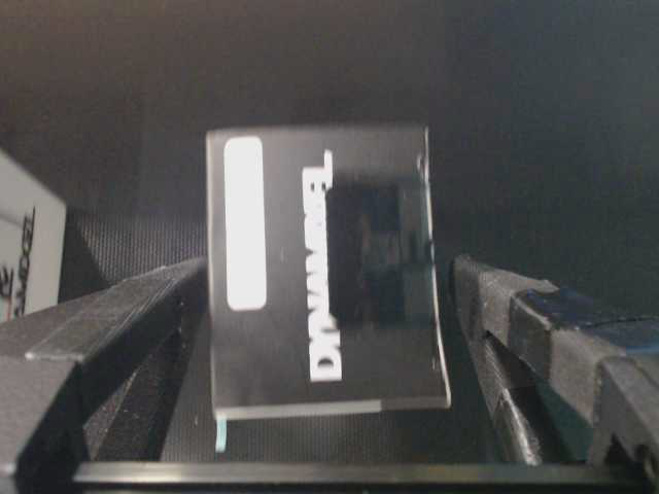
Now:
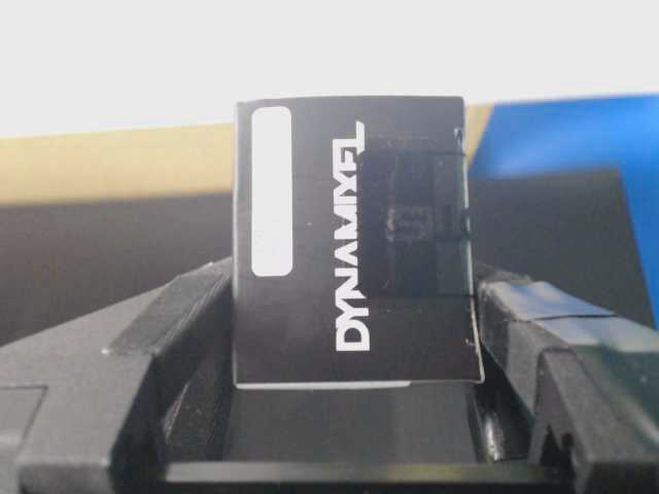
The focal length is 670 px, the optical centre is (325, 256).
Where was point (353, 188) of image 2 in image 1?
moved
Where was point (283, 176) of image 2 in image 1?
moved
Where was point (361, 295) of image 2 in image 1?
moved
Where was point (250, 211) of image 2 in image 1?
moved
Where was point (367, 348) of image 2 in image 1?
moved
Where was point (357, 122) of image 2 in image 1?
moved
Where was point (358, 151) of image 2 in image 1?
moved
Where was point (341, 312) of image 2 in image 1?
moved
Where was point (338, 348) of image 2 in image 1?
moved
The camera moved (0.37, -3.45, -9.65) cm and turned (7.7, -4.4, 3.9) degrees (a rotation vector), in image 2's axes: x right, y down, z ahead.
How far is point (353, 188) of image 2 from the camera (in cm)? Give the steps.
In image 1: it moved, so can't triangulate
Depth by eye ~ 13.2 cm
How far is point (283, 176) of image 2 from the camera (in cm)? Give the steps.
In image 1: it moved, so can't triangulate
Depth by eye ~ 13.3 cm
